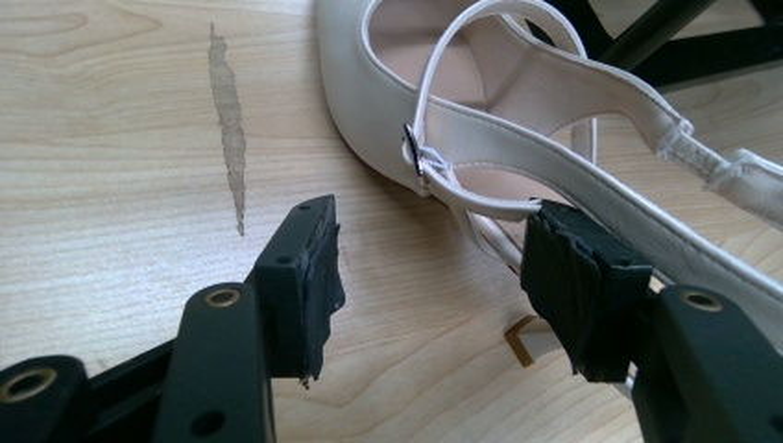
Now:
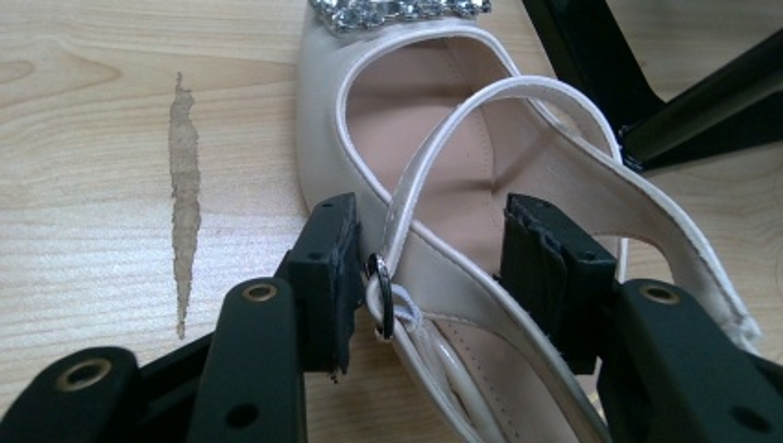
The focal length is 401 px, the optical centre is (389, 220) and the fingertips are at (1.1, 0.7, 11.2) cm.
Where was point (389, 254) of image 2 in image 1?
[415, 120]
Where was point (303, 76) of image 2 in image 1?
[323, 18]
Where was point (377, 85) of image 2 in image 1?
[384, 28]
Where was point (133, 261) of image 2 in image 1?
[194, 175]
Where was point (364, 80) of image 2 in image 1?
[376, 21]
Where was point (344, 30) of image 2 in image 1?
out of view
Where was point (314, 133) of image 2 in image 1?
[340, 62]
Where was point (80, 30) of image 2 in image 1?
out of view
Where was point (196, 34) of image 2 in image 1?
out of view
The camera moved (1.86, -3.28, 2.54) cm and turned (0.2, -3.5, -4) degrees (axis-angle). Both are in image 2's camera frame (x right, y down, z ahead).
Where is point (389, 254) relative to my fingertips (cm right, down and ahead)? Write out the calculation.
Same point in image 1: (415, 120)
Lens distortion: small
Corrected for the turn = (415, 120) rotated by (-0.2, 3.5, 4) degrees = (447, 124)
Parallax in y = 124 - 254 = -130 px
Pixels from centre = 124 - 220 = -96 px
Depth = (focal length * move down - pixels from centre * move ahead) / parallax = (401 * (-3.28) - (-96) * 2.54) / (-130) = (-1315.28 - (-243.84)) / (-130) = -1071.44 / (-130) = 8.2 cm
Right of the camera = (x - centre x) * depth / focal length = (389 - 389) * 8.2 / 401 = 0.0 cm
Down from the camera = (y - centre y) * depth / focal length = (254 - 220) * 8.2 / 401 = 0.7 cm
Offset = (right, down, depth) - fingertips = (0.0, 0.7, 8.2) - (1.1, 0.7, 11.2) = (-1.1, 0.0, -3.0) cm
Is that point where the fingertips would close? maybe
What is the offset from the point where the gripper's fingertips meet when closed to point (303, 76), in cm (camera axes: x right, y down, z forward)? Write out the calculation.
Same point in image 1: (323, 18)
Lens distortion: small
Corrected for the turn = (323, 18) rotated by (-0.2, 3.5, 4) degrees = (362, 18)
Parallax in x = 362 - 303 = 59 px
Pixels from centre = 362 - 389 = -27 px
Depth = (focal length * move right - pixels from centre * move ahead) / parallax = (401 * 1.86 - (-27) * 2.54) / 59 = (745.86 - (-68.58)) / 59 = 814.44 / 59 = 13.8 cm
Right of the camera = (x - centre x) * depth / focal length = (303 - 389) * 13.8 / 401 = -3.0 cm
Down from the camera = (y - centre y) * depth / focal length = (76 - 220) * 13.8 / 401 = -5.0 cm
Offset = (right, down, depth) - fingertips = (-3.0, -5.0, 13.8) - (1.1, 0.7, 11.2) = (-4.1, -5.7, 2.6) cm
Is that point where the fingertips would close? no
